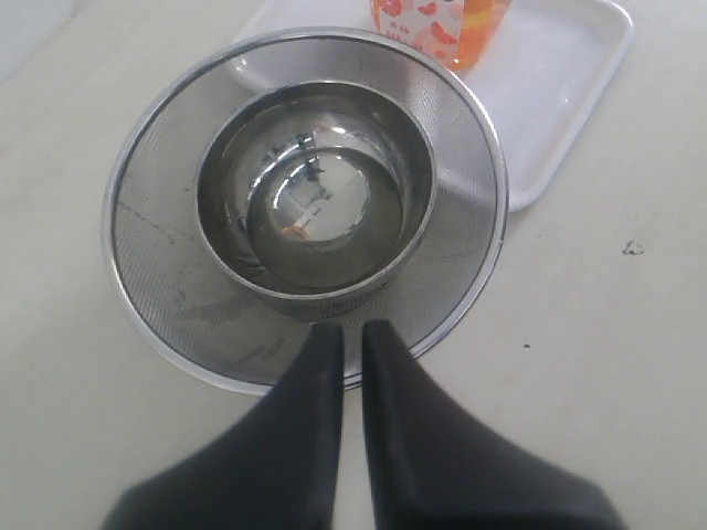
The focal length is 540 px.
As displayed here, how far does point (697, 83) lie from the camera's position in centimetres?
38.2

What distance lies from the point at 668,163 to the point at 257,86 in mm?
274

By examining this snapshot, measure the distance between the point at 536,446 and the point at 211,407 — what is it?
191 mm

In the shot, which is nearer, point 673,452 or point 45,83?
point 673,452

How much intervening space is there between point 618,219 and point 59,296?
1.234ft

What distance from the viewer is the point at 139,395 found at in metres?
0.343

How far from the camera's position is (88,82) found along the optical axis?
45.1 cm

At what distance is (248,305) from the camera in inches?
12.31

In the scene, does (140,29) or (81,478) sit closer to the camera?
(81,478)

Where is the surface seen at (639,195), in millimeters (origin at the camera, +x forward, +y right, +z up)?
(355, 186, 29)

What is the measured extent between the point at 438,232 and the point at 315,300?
8.1 cm

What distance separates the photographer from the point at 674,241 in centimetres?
34.1

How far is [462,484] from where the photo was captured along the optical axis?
0.062 meters

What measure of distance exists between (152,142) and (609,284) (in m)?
0.291

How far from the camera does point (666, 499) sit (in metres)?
0.288

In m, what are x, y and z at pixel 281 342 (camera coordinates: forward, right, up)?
(0.298, -0.039, -0.056)

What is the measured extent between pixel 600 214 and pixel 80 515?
0.366 m

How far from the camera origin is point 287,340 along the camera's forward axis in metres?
0.300

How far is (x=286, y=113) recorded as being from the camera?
1.101 ft

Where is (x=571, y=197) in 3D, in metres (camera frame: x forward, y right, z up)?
(0.361, 0.145, 0.029)

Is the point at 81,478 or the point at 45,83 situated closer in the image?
the point at 81,478
